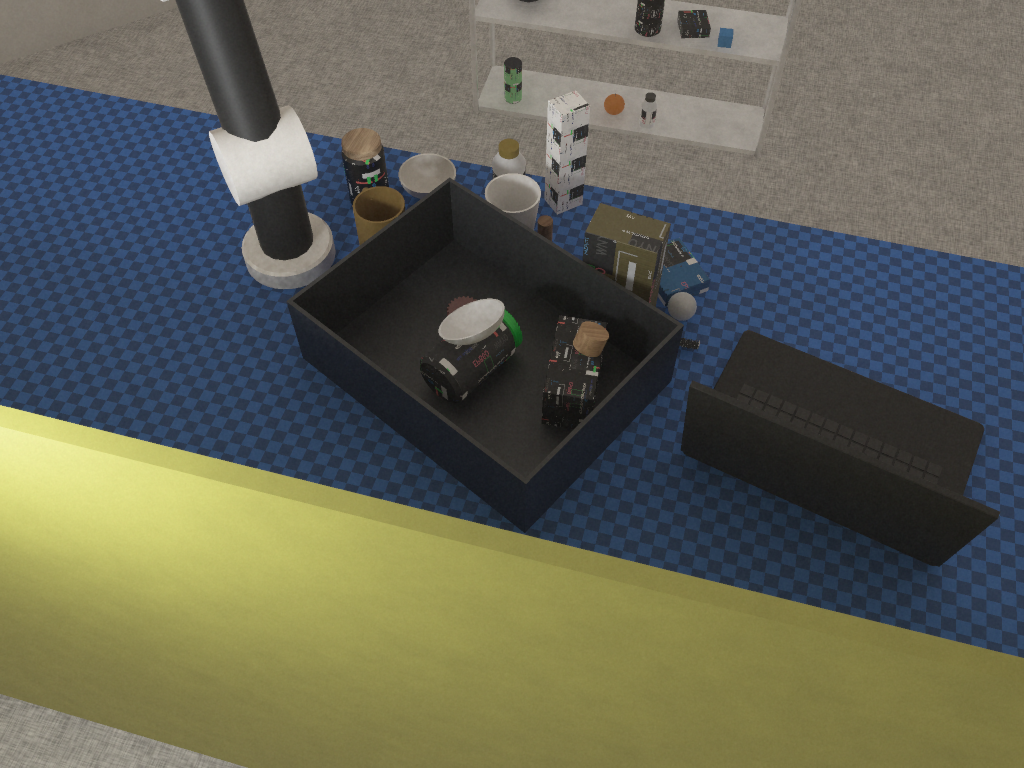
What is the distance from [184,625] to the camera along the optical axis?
1.206 metres

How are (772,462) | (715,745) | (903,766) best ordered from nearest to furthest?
(903,766)
(715,745)
(772,462)

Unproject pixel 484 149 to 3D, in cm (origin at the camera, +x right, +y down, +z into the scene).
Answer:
(-8.1, -68.7, 287.2)

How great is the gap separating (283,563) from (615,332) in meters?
0.574

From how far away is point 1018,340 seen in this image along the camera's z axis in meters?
1.352

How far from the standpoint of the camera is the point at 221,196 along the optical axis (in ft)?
4.975

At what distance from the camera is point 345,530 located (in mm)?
840

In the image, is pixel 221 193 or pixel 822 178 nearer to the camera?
pixel 221 193

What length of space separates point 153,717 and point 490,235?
41.48 inches

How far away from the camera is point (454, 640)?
98.8 centimetres

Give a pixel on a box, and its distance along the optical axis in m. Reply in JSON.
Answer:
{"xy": [570, 378], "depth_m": 1.222}

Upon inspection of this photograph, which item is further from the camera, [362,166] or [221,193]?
[221,193]

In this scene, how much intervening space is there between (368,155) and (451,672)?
0.737 m

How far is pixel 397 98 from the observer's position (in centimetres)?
300.6

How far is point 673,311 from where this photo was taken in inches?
53.16

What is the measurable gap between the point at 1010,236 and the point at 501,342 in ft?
6.525

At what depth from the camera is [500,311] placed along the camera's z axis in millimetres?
1244

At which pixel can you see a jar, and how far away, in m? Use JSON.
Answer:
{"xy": [469, 361], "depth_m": 1.244}

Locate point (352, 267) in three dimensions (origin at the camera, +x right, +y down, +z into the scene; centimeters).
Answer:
(-21.1, -15.4, 129.8)
